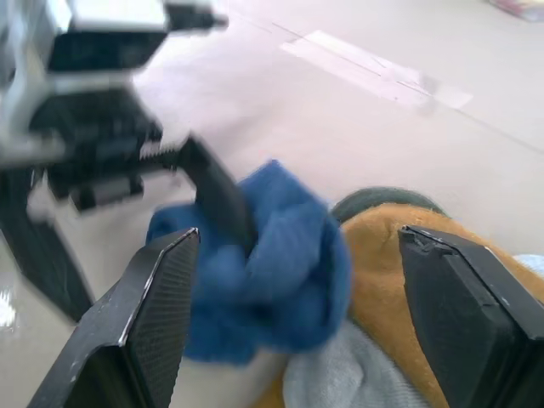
| more remote of the spot at (270, 314) and the spot at (225, 67) | the spot at (225, 67) |
| line length the spot at (225, 67) to the blue sock at (280, 271) | 10.5 inches |
| depth reading for the spot at (43, 36) | 4.8 inches |
| camera-to-blue sock at (280, 271) distance | 5.0 inches |
| estimated 3D distance, the spot at (270, 314) to the spot at (36, 76) | 5.4 inches |
